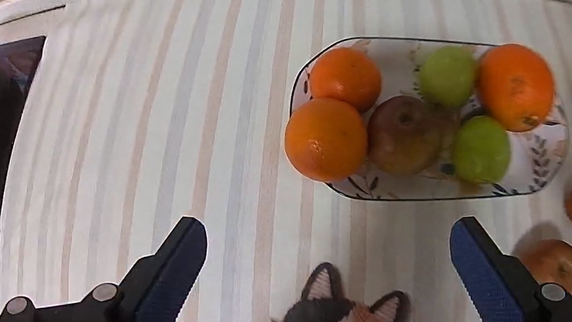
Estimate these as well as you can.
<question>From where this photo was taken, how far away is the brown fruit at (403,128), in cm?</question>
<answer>25.6 cm.</answer>
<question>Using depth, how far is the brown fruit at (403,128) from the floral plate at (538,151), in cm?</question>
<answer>16.2 cm.</answer>
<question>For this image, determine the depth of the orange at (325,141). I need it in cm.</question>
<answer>24.3 cm.</answer>
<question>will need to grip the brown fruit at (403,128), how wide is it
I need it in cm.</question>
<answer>5.9 cm.</answer>
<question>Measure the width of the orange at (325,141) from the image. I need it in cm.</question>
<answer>6.1 cm.</answer>
